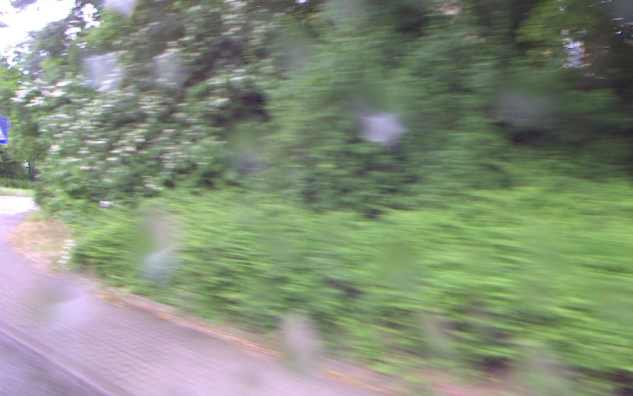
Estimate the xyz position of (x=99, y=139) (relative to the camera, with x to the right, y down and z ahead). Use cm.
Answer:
(-362, -93, 947)

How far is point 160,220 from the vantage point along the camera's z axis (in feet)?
25.0

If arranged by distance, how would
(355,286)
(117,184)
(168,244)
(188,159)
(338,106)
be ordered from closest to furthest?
(355,286), (338,106), (168,244), (188,159), (117,184)

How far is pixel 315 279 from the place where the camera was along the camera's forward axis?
16.8ft

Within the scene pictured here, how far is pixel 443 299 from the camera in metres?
4.51

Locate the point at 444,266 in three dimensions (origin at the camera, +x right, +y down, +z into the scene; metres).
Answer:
(1.10, 0.56, 4.69)

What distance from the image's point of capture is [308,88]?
6243 millimetres

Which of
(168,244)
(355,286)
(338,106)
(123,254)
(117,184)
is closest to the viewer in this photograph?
(355,286)

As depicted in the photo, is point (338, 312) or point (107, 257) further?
point (107, 257)

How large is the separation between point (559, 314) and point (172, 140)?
6.58 metres

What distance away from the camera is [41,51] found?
14.2m

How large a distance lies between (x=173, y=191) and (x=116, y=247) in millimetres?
1292

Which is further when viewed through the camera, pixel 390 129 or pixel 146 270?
pixel 146 270

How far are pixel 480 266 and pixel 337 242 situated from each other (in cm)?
139

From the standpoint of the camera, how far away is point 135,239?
7559mm

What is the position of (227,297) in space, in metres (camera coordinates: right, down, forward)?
(-0.99, 1.07, 6.21)

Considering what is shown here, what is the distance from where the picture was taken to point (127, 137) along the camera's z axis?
29.5 ft

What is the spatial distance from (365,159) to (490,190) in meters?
1.43

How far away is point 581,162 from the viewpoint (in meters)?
6.33

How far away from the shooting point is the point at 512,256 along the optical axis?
4.66 metres

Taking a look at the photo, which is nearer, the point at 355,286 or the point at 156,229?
the point at 355,286

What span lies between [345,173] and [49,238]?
9634 mm

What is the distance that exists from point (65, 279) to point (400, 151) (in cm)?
561
